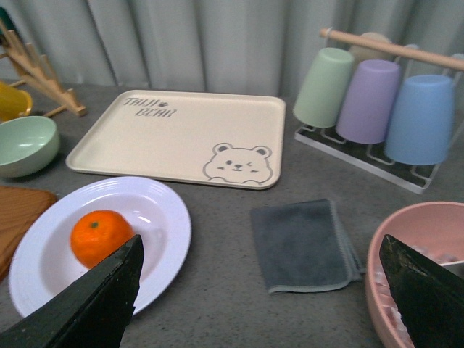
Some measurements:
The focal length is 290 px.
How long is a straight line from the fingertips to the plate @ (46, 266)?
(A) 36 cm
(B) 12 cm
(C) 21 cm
(A) 36 cm
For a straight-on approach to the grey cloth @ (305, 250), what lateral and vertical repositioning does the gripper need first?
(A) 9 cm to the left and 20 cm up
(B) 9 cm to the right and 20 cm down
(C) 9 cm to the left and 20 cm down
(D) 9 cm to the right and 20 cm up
(B) 9 cm to the right and 20 cm down
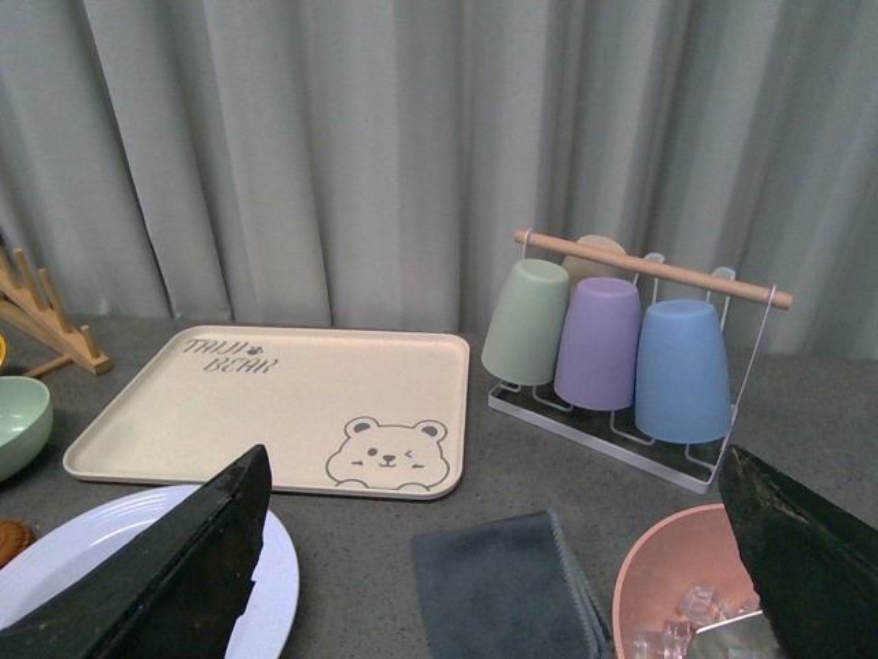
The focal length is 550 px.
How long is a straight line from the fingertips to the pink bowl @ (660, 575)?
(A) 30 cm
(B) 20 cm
(A) 30 cm
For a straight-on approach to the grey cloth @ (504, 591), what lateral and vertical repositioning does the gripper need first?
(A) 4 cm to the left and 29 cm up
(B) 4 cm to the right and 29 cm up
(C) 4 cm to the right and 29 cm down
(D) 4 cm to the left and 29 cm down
(C) 4 cm to the right and 29 cm down
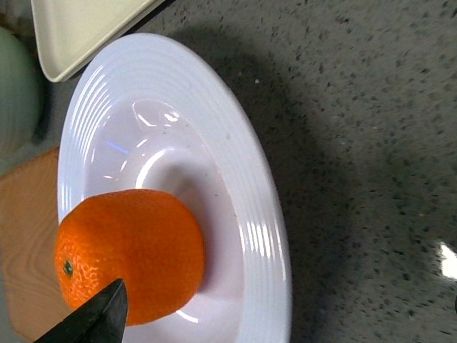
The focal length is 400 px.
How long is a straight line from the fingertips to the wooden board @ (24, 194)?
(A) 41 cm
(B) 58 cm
(A) 41 cm
